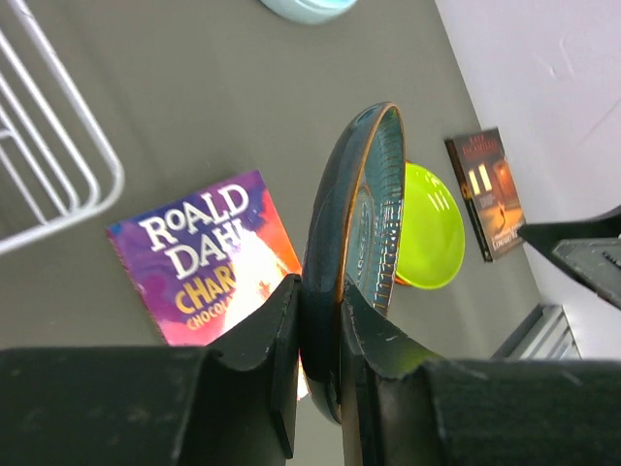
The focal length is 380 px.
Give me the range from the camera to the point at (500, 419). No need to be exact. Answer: 3 centimetres
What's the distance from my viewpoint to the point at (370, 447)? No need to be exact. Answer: 6 centimetres
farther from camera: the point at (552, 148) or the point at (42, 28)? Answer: the point at (552, 148)
